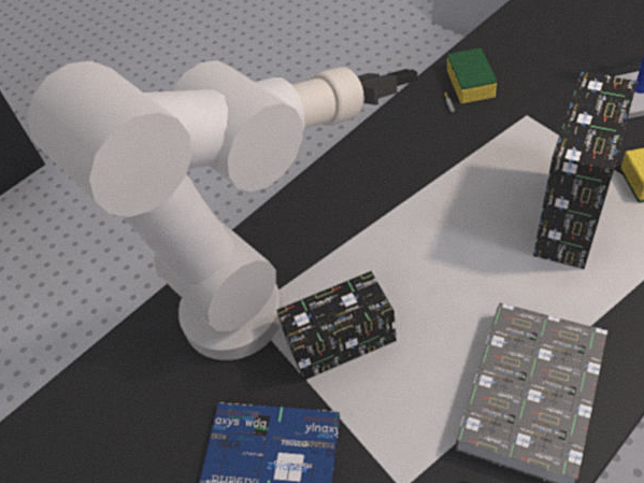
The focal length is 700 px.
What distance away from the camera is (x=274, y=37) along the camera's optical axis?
2.464 m

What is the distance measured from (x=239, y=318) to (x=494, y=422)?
1.084ft

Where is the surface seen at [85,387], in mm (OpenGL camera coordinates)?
(-316, -195, -940)

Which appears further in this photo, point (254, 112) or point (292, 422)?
point (292, 422)

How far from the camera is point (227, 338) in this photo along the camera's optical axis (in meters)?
0.918

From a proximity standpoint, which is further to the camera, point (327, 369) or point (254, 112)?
point (327, 369)

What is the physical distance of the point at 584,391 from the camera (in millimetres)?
817

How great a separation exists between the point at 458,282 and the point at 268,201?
12.90 inches

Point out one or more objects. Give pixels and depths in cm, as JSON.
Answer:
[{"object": "sponge", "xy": [471, 75], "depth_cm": 117.5}, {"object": "box", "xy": [583, 168], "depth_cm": 82.0}, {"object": "book", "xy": [533, 395], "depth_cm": 82.1}]

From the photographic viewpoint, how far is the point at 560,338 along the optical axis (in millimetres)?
862

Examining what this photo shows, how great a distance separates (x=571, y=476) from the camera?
0.760 m

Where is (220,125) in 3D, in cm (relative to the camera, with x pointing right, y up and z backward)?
(-10.4, 11.9, -72.4)

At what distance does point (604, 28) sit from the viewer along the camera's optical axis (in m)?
1.265

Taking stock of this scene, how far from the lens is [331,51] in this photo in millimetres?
2377

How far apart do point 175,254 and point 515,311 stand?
1.411ft

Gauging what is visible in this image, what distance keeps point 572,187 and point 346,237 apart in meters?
0.334

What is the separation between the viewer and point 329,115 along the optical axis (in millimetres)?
853

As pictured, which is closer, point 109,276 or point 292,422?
point 292,422
